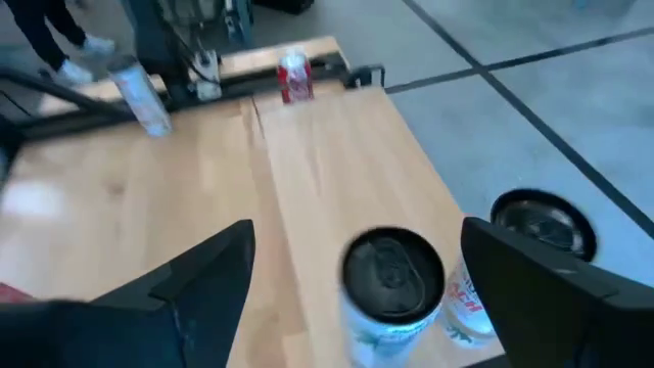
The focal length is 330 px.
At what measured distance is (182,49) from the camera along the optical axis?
2.193 feet

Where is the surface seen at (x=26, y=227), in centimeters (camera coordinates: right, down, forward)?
(-51.7, 7.3, 56.9)

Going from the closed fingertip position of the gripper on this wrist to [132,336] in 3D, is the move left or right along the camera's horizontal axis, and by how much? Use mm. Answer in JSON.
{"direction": "left", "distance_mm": 39}

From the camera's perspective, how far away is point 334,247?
1.151 feet

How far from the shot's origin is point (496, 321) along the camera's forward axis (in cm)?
9.0

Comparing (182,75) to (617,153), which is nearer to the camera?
(182,75)

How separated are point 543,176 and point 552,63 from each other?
3.496ft

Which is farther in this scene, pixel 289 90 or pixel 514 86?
pixel 514 86

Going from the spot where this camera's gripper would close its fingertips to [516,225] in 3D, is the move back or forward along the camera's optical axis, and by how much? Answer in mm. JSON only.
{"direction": "forward", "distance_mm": 72}

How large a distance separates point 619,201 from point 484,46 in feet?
4.649

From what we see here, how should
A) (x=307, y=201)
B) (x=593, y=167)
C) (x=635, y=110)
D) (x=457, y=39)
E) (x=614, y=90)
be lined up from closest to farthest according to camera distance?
(x=307, y=201) < (x=593, y=167) < (x=635, y=110) < (x=614, y=90) < (x=457, y=39)

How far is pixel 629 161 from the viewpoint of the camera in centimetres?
160.6

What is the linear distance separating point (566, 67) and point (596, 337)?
268.6cm

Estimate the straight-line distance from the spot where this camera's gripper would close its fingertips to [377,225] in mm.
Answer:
261

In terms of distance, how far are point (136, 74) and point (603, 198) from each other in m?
1.828

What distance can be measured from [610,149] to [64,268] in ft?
7.148

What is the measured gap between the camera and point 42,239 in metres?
0.551

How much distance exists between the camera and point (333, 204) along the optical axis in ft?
1.265

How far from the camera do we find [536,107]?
190.4 cm

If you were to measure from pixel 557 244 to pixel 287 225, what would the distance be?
0.259 metres

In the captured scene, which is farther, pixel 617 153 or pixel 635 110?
pixel 635 110

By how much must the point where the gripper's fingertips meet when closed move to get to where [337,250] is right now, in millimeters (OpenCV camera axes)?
(1, 50, 239)

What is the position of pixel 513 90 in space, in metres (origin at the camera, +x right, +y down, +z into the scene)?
(1.137, -0.576, 2.024)

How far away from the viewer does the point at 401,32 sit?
2555 millimetres

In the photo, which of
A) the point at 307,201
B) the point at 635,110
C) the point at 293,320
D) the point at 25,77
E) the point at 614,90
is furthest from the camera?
the point at 614,90

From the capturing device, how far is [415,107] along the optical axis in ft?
6.417

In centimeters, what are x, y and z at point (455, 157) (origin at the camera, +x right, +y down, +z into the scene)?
(64.7, -13.7, 168.3)
